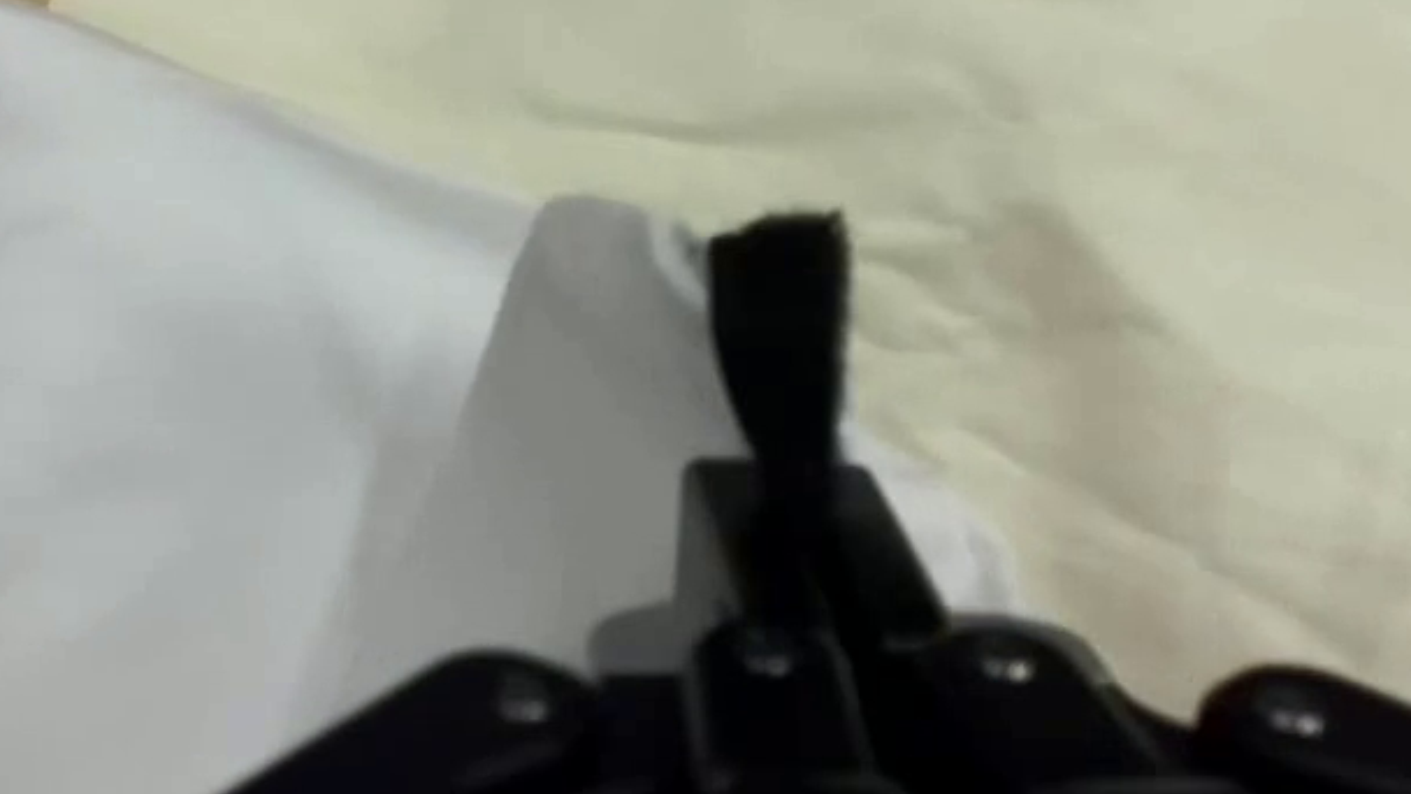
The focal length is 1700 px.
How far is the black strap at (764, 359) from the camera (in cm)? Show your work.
Physical size ~ 1.1 cm
Endpoints: (718, 359), (843, 359)
Size in pixels = 843 - 718 = 125 px
Depth = focal length * physical size / size in pixels = 1700 * 1.1 / 125 = 15.0 cm
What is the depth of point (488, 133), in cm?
31.7
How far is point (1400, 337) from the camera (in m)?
0.302
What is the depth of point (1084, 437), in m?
0.298
